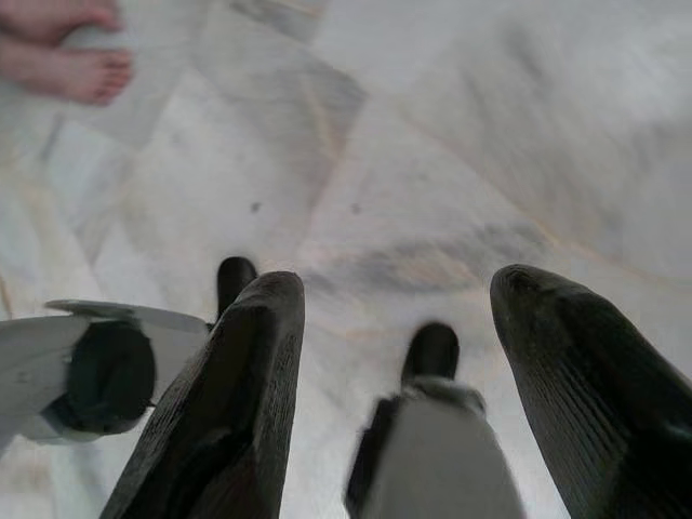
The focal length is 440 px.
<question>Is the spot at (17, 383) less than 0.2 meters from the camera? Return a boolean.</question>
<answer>false</answer>
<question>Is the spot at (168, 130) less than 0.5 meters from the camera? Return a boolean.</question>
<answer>false</answer>
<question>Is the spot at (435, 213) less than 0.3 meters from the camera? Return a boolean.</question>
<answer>false</answer>
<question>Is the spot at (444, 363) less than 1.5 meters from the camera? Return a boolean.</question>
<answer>true</answer>
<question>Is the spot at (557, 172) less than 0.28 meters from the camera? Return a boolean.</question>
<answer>false</answer>
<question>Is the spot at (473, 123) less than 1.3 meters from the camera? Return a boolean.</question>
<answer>true</answer>
